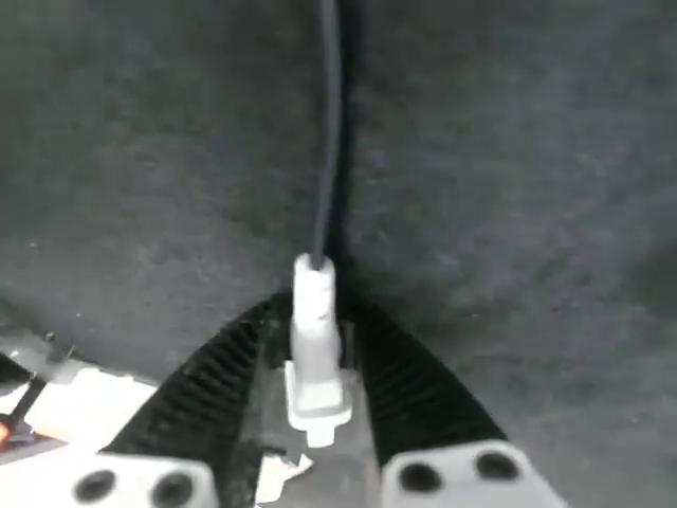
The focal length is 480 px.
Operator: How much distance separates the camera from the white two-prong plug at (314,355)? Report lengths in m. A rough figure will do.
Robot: It's 0.11 m away.
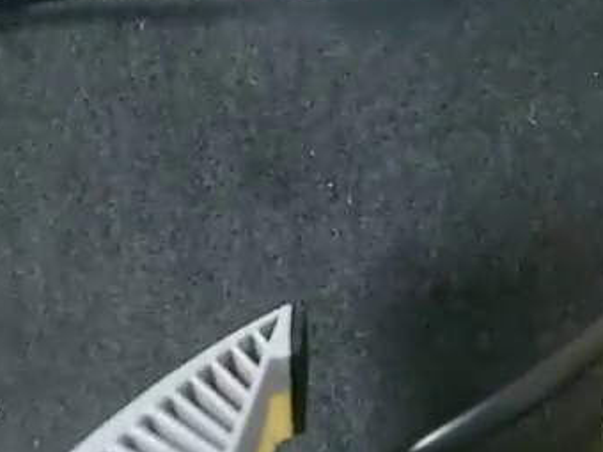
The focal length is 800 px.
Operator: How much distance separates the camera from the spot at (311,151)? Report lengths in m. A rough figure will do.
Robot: It's 0.16 m away.
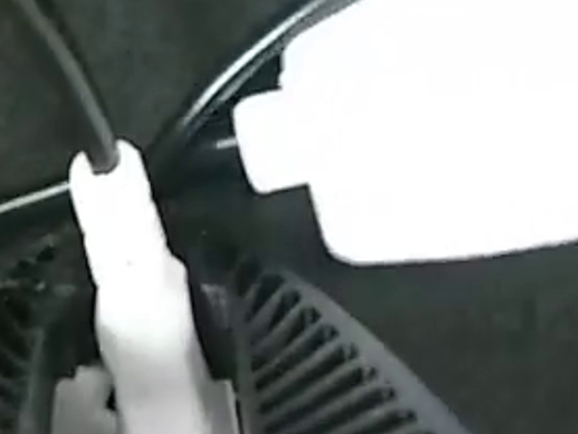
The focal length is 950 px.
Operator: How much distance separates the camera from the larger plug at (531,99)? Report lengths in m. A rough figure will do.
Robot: It's 0.11 m away.
